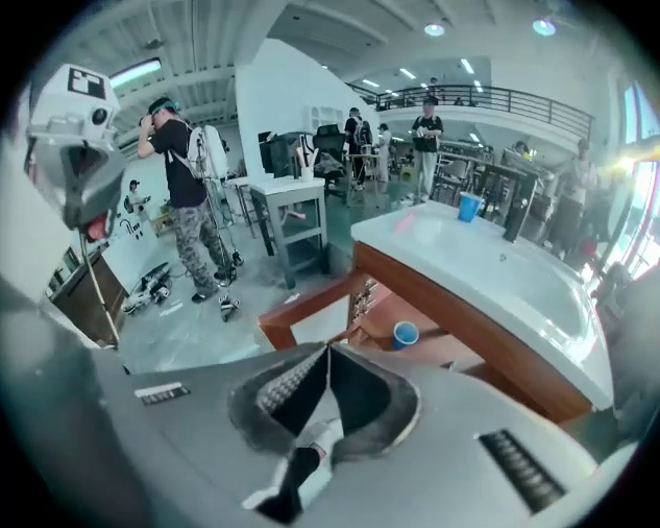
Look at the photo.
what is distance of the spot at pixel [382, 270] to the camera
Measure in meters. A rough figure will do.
0.3
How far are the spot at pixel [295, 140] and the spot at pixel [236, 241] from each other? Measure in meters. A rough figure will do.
1.7
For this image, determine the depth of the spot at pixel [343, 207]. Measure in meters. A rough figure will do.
2.1
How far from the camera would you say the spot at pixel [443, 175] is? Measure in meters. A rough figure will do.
2.2
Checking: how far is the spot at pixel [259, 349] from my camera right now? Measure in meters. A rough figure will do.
0.8
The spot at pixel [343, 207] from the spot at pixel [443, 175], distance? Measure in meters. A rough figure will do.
2.1
